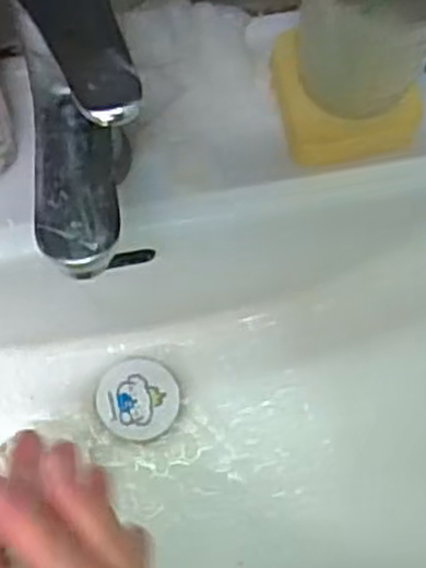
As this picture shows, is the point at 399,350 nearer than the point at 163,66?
No

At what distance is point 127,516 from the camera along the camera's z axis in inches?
24.04

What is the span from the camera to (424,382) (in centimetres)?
59.0

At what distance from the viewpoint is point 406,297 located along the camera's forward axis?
1.974ft

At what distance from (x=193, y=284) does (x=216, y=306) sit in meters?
0.025

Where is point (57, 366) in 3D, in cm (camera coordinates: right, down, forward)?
(-12.2, 6.5, 64.3)

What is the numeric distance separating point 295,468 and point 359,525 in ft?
0.208

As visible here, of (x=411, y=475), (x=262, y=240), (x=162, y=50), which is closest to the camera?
(x=162, y=50)

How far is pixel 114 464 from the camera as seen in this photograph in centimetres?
61.9

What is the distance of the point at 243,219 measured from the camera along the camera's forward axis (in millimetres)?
643

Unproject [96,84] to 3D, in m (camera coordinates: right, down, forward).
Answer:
(-0.046, -0.078, 0.338)

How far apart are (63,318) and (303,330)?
0.184 m

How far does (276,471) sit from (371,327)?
0.129 meters

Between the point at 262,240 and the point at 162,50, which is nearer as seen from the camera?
the point at 162,50

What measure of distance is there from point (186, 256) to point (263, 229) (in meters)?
0.063

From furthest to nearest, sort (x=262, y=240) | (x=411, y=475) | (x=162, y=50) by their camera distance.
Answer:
(x=262, y=240) > (x=411, y=475) > (x=162, y=50)

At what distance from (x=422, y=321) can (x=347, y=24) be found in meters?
0.221

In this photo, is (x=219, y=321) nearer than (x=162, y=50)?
No

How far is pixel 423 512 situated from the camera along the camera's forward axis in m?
0.570

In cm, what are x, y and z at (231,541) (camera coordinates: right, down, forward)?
(1.3, 18.9, 59.6)

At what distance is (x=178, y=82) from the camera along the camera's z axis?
0.533 m

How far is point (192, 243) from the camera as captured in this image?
0.650 m

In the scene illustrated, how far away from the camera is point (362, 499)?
23.30 inches
